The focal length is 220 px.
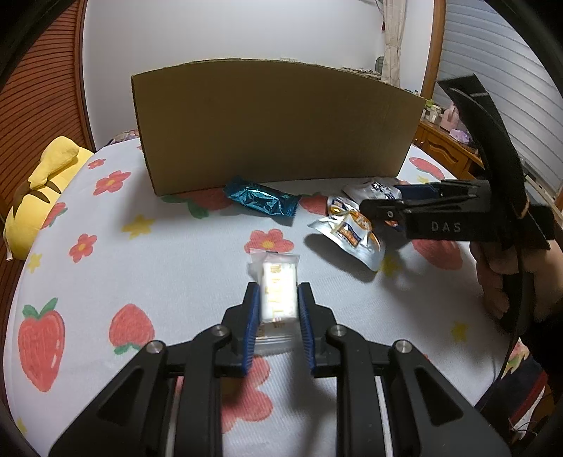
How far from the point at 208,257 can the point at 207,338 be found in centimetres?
8.4

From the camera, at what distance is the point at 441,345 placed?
10.9cm

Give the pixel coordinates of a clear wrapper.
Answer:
(278, 292)

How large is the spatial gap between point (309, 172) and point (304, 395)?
203 millimetres

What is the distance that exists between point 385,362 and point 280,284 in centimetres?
7.1

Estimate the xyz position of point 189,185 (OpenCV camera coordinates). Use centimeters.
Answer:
(-8.7, -4.6, 19.4)

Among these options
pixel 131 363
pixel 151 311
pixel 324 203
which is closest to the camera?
pixel 131 363

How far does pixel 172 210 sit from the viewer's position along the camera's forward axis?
179mm

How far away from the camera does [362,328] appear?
120 millimetres

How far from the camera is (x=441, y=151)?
3.292 ft

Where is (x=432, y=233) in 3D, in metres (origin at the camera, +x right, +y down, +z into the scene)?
(0.098, 0.000, 0.114)

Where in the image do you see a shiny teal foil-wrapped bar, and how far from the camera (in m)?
[262,200], 0.181 m

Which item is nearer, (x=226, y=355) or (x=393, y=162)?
(x=226, y=355)

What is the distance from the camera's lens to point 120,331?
0.324 ft

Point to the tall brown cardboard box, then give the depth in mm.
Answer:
(274, 123), 171 mm

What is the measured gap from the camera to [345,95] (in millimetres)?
162

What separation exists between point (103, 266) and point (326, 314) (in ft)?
0.544

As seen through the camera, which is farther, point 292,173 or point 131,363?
point 292,173

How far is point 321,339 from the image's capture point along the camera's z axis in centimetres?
7.5

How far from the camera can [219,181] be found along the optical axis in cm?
20.1
